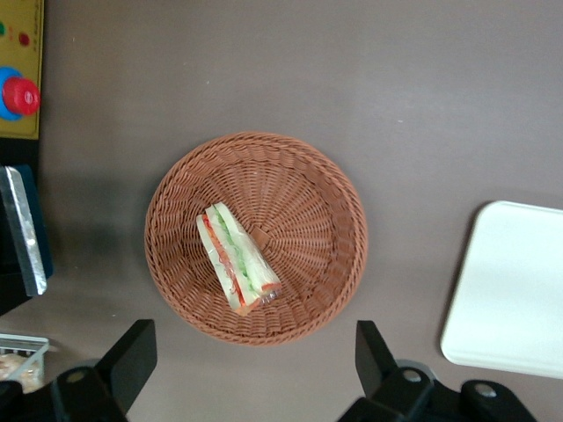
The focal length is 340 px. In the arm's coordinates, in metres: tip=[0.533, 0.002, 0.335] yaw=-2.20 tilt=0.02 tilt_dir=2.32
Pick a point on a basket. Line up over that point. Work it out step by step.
Basket: at (286, 192)
Spot straight below the gripper: (274, 211)
Gap right in the picture ≈ 0.017 m
Gap up in the picture ≈ 0.026 m
Picture right, in the arm's axes = (cos(yaw), sin(yaw)) = (cos(-2.20), sin(-2.20)) = (-0.589, -0.808)
Picture up, in the arm's axes = (-sin(yaw), cos(yaw)) = (0.808, -0.589)
Move = gap right × picture right + gap up × picture up = 0.017 × (-0.589, -0.808) + 0.026 × (0.808, -0.589) = (0.011, -0.029) m
Target = tip + move = (0.533, 0.002) + (0.011, -0.029) = (0.544, -0.027) m
Length of the move = √(0.011² + (-0.029)²) = 0.031 m
Already lined up (within 0.02 m)? 0.031 ≥ 0.02, so no
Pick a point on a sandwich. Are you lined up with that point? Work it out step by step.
Sandwich: at (249, 281)
Spot straight below the gripper: (274, 211)
Gap right in the picture ≈ -0.028 m
Gap up in the picture ≈ -0.067 m
Picture right, in the arm's axes = (cos(yaw), sin(yaw)) = (cos(-2.20), sin(-2.20)) = (-0.589, -0.808)
Picture up, in the arm's axes = (-sin(yaw), cos(yaw)) = (0.808, -0.589)
Move = gap right × picture right + gap up × picture up = -0.028 × (-0.589, -0.808) + (-0.067) × (0.808, -0.589) = (-0.038, 0.062) m
Target = tip + move = (0.533, 0.002) + (-0.038, 0.062) = (0.495, 0.064) m
Length of the move = √((-0.038)² + 0.062²) = 0.073 m
Lined up (within 0.02 m)? 0.073 ≥ 0.02, so no
